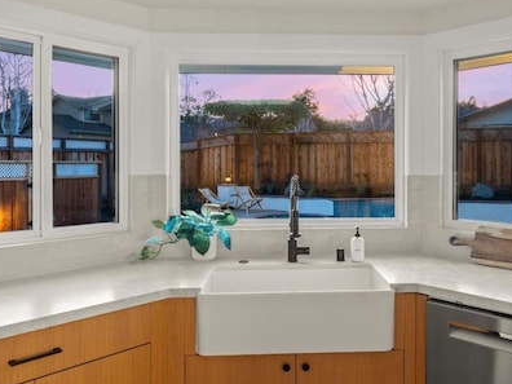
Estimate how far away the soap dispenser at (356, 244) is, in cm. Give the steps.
Edges: (357, 226), (357, 262)
Real size ≈ 18.5 cm
Size in the image = 262 − 226 = 36 px
Focal length ≈ 500 px
Depth = focal length × real size ÷ size in the image = 500 × 18.5 ÷ 36 = 256.9 cm
